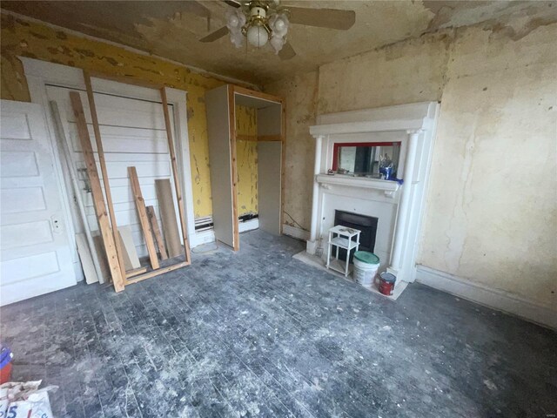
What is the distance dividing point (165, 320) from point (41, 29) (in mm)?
2924

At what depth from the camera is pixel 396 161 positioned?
2.46 m

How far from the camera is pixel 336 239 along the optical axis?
2768mm

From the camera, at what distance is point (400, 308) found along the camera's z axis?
2166mm

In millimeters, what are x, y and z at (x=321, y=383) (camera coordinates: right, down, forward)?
(282, 1141, 1453)

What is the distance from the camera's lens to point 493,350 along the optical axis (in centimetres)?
171

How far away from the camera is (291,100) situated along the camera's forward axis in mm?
3535

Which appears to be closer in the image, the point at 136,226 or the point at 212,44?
the point at 212,44

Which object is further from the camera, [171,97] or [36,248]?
[171,97]

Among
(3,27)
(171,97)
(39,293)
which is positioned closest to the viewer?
(3,27)

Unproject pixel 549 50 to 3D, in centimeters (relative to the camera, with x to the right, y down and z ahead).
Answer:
(210, -123, 172)

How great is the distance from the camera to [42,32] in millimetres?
2078

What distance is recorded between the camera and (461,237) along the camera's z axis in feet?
7.47

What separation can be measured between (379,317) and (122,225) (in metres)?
3.12

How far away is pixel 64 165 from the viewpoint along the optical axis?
7.62ft

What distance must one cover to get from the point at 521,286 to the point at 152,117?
4375 mm

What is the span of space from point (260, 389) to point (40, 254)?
99.4 inches

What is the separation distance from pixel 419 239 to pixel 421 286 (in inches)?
20.9

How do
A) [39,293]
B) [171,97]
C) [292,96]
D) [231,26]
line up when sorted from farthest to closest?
[292,96] → [171,97] → [39,293] → [231,26]

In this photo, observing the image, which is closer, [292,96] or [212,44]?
[212,44]

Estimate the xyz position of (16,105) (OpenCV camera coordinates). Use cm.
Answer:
(-235, -92, 199)

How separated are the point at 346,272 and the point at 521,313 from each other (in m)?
1.56

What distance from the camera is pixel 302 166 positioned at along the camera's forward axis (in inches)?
141
